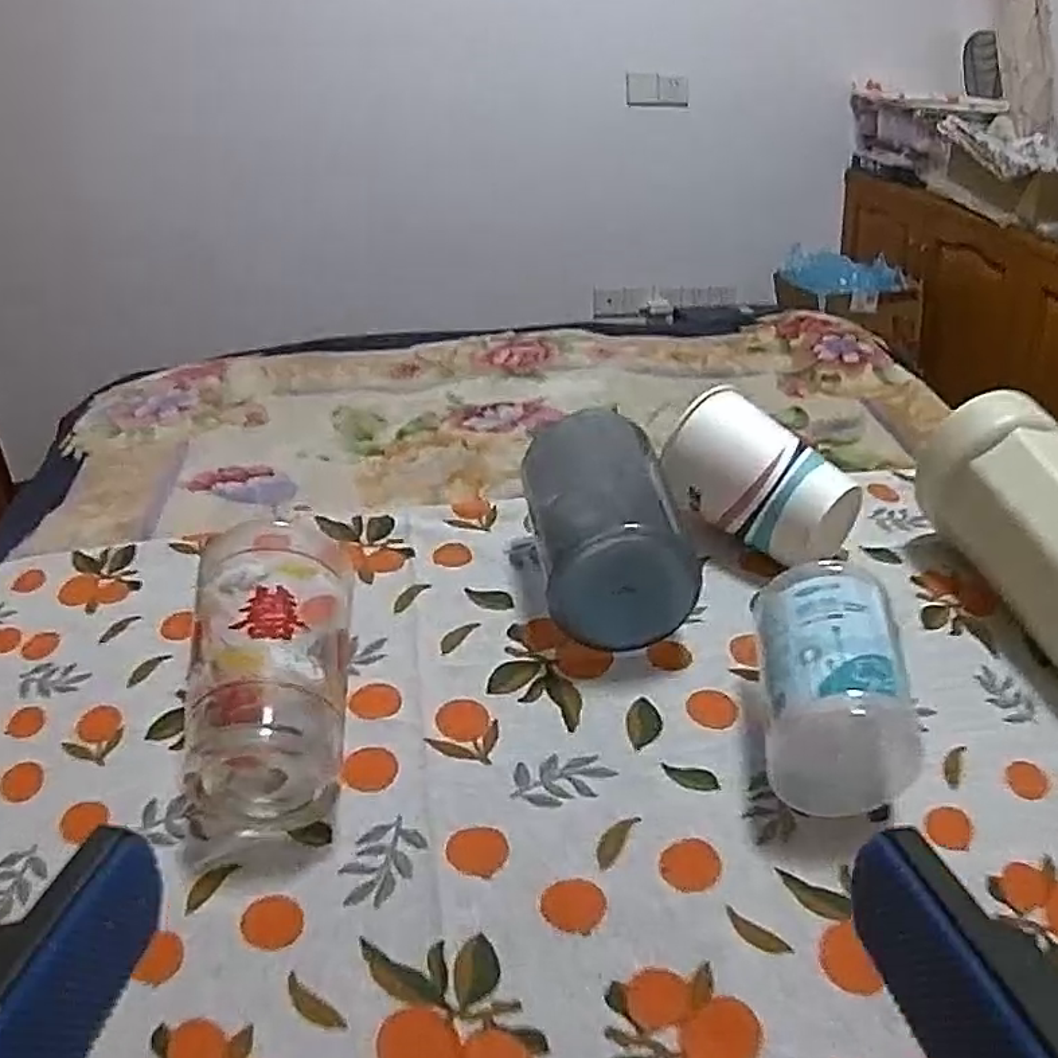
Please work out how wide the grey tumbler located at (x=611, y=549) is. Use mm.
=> 59 mm.
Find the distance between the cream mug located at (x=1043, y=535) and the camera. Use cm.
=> 31 cm.
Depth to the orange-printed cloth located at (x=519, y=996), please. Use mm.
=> 225 mm.
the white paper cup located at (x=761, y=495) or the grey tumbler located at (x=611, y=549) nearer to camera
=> The grey tumbler.
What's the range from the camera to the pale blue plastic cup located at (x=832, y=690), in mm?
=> 254 mm.
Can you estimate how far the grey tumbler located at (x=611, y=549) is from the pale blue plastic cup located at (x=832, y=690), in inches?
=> 4 in.
